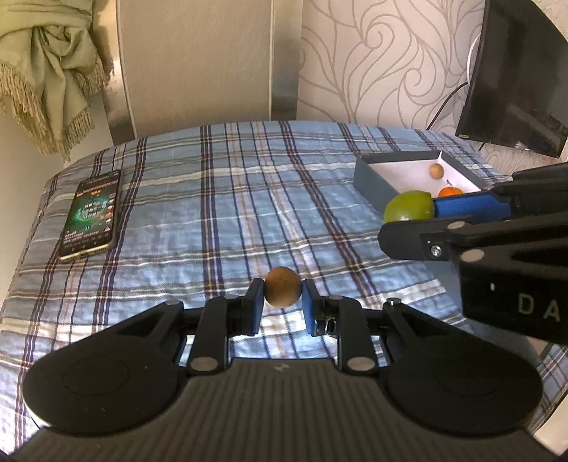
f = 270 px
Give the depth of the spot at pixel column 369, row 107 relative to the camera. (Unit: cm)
57.7 cm
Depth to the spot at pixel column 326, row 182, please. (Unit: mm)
332 mm
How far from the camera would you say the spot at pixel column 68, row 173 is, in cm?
33.6 cm
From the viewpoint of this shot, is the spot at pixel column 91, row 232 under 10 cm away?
no
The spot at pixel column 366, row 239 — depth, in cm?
25.9 cm
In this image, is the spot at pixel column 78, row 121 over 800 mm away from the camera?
no
